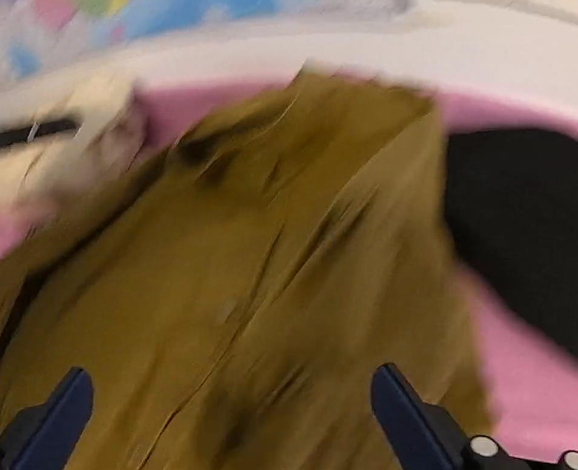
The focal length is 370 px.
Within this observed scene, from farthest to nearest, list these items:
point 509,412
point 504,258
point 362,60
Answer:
point 362,60 > point 504,258 > point 509,412

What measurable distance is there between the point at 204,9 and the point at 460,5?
1.029 ft

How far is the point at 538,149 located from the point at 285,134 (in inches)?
11.13

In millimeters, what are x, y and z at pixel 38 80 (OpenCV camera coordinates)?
(-531, -360, 633)

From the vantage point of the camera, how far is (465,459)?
0.071 meters

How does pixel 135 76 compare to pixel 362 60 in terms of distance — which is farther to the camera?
pixel 135 76

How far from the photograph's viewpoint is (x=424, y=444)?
0.273 feet

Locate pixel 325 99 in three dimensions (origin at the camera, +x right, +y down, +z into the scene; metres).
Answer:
(0.038, -0.130, 0.342)

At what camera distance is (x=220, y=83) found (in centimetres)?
50.6

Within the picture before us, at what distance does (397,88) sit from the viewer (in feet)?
1.070

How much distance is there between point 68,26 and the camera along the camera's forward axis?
1.634 ft

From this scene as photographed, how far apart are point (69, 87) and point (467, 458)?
32.33 inches

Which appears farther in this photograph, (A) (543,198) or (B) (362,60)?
(B) (362,60)

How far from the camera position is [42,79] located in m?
0.627

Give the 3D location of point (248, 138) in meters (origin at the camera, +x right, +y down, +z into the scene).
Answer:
(-0.038, -0.095, 0.356)

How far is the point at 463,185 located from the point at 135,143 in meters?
0.434

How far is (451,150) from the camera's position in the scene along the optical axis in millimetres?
380

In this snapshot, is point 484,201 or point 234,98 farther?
point 234,98

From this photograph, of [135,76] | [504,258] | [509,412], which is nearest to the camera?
[509,412]

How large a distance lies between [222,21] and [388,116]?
0.263m

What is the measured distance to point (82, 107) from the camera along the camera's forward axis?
1.531 ft

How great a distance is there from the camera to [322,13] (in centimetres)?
37.5

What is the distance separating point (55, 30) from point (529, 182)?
761mm
